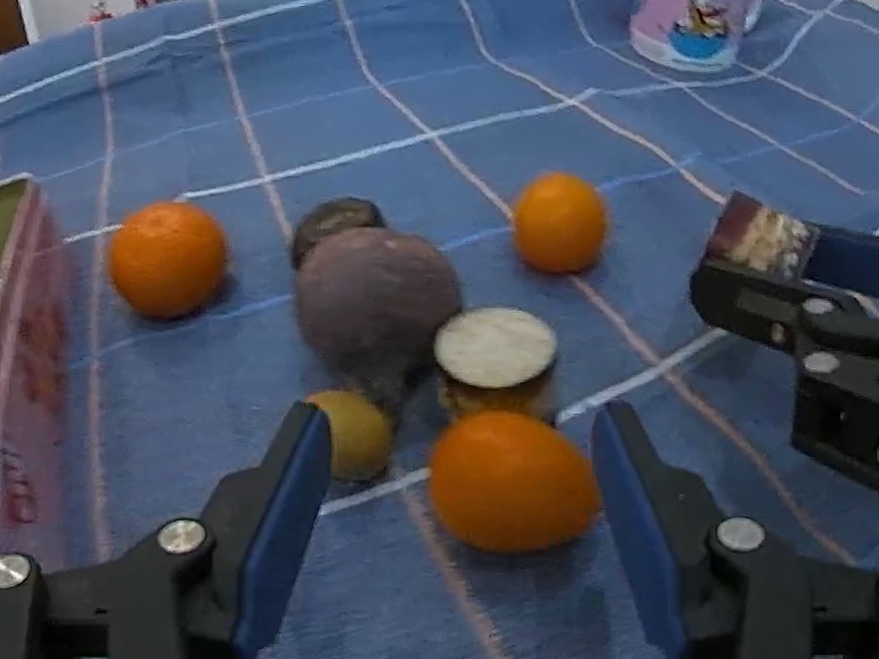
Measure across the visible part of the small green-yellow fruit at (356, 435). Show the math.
Physical size ≈ 2.5 cm
Opposite edges: (342, 390), (372, 481)
Size in pixels = √((372 - 342)² + (481 - 390)²) = 96 px
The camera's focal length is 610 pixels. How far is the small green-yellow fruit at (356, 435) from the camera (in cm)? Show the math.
Distance = focal length · physical size / size in pixels = 610 · 2.5 / 96 = 15.9 cm
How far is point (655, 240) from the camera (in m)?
0.237
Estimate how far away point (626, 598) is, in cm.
12.6
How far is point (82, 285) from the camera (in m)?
0.227
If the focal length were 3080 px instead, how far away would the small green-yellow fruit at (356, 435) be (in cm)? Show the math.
Distance = focal length · physical size / size in pixels = 3080 · 2.5 / 96 = 80.2 cm
